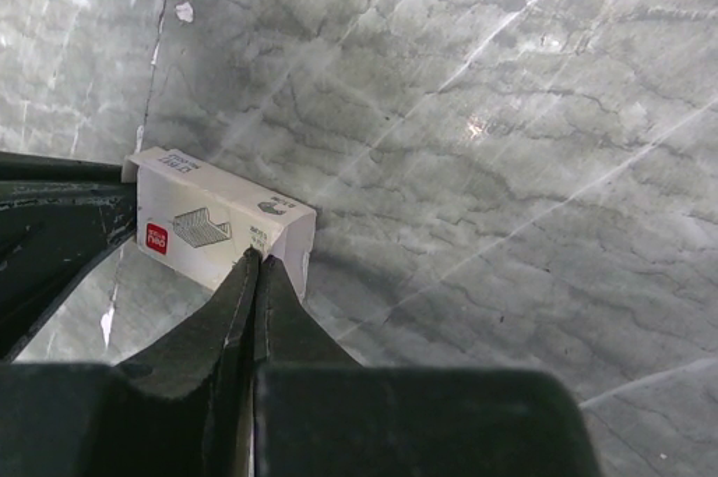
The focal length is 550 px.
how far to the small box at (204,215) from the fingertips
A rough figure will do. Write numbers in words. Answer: two centimetres
